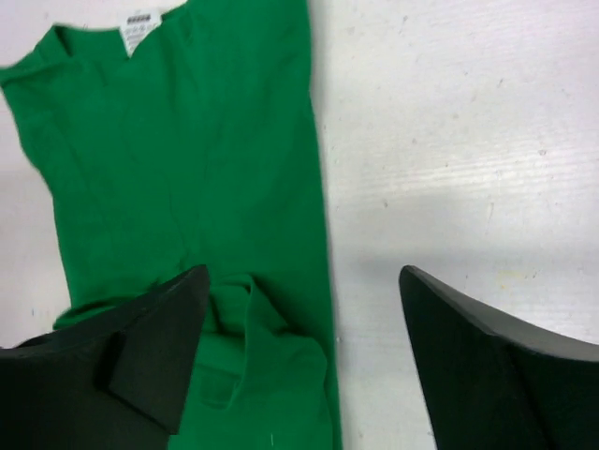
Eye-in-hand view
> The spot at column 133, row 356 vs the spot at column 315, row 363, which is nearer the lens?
the spot at column 133, row 356
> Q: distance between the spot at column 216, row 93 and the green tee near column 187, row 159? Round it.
5 cm
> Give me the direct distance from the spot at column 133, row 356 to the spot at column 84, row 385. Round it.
2 cm
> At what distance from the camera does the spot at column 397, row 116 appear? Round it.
22 cm
